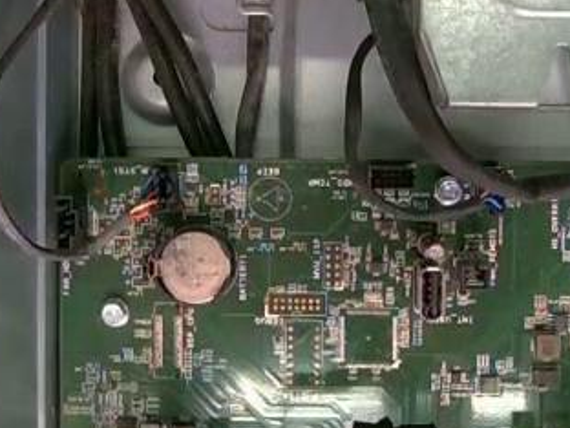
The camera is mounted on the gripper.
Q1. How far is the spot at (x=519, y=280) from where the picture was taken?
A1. 8.0 inches.

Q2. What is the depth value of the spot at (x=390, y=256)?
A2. The depth is 8.1 inches.

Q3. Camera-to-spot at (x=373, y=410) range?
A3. 8.2 inches or so.

